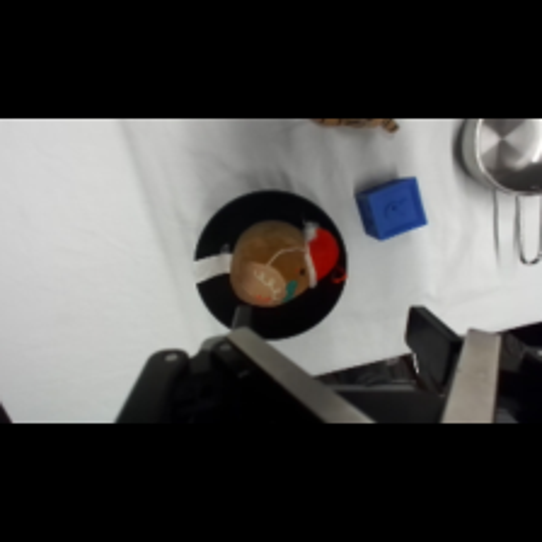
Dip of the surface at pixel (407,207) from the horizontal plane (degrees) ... 2°
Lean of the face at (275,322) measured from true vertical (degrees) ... 29°
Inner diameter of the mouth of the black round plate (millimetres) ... 163 millimetres
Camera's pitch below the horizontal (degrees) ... 75°
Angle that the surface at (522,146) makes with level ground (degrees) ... 3°
